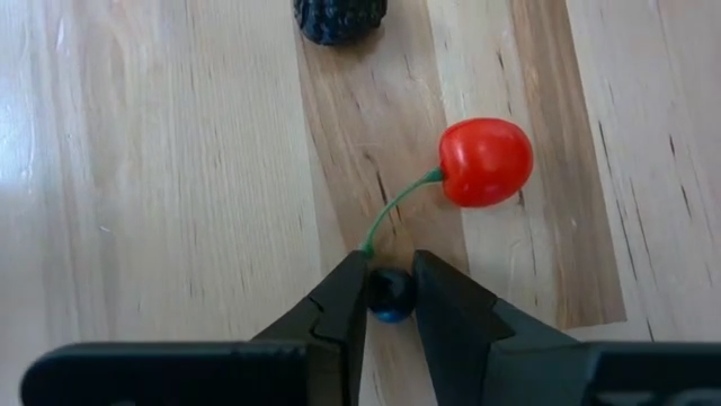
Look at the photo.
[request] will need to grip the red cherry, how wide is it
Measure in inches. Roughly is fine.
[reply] 1 inch.
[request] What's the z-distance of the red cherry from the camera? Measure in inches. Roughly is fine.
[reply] 4 inches.
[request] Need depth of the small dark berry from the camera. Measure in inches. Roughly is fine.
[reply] 4 inches.
